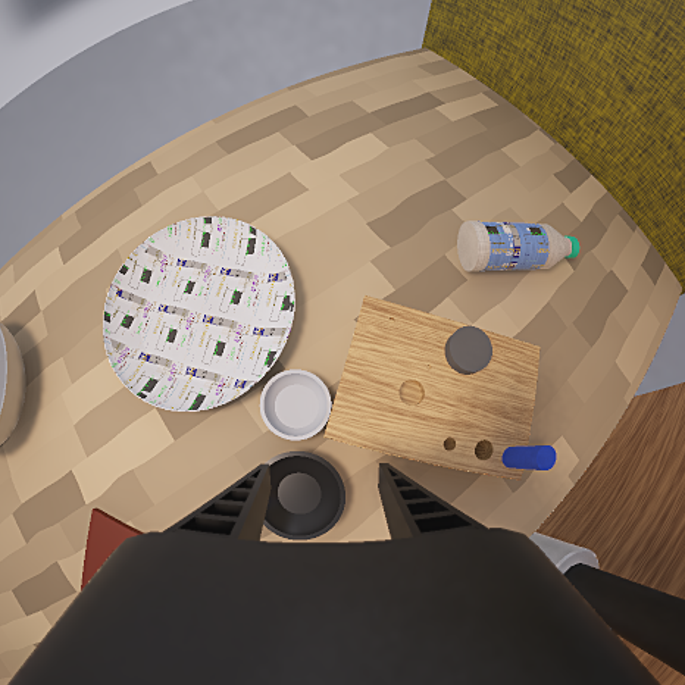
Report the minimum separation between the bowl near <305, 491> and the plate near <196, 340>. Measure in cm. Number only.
7

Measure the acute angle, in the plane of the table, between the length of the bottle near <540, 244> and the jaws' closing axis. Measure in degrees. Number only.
4

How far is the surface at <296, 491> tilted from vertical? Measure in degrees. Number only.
90

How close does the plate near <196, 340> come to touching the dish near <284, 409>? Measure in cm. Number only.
1

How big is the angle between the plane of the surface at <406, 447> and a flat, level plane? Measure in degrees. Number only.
1

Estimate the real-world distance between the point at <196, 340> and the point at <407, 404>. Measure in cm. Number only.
23

